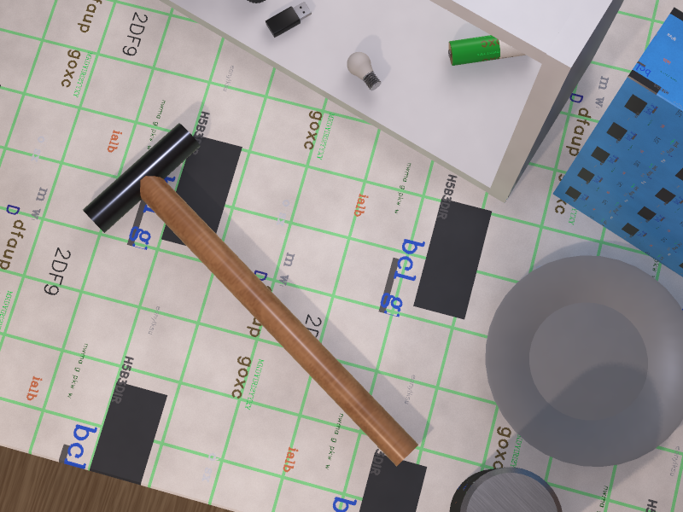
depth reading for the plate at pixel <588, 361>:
0.92 m
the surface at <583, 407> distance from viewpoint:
0.92 m
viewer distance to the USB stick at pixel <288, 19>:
0.97 m
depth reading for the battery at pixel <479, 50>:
0.95 m
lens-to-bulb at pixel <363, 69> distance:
0.95 m
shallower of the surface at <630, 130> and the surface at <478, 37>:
the surface at <630, 130>
